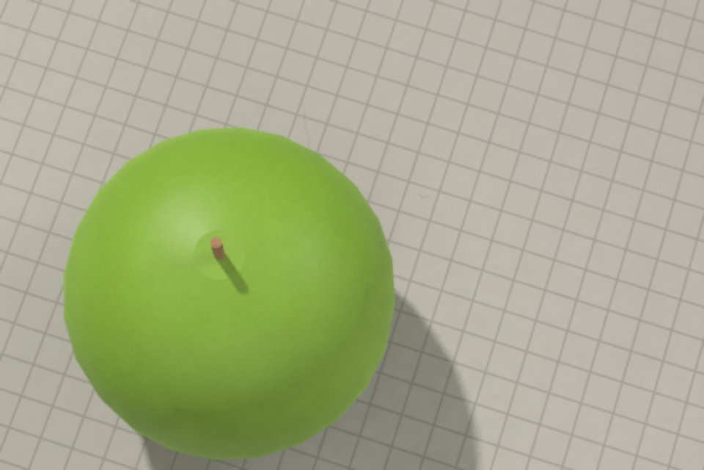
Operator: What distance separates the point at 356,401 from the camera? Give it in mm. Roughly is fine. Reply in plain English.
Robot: Estimated at 434mm.
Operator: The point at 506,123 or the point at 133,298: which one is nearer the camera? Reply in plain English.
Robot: The point at 133,298, I think.
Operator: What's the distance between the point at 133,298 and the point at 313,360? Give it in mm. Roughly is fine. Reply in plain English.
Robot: It comes to 42mm.
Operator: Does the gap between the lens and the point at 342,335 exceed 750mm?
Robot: no
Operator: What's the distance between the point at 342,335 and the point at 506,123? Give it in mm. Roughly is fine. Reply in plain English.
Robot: 104mm
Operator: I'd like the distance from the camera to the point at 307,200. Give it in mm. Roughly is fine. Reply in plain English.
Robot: Estimated at 378mm.
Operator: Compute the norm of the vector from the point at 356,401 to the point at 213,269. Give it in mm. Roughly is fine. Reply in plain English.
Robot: They're about 82mm apart.
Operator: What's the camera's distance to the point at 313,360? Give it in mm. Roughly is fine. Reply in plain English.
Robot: The point at 313,360 sits about 374mm away.
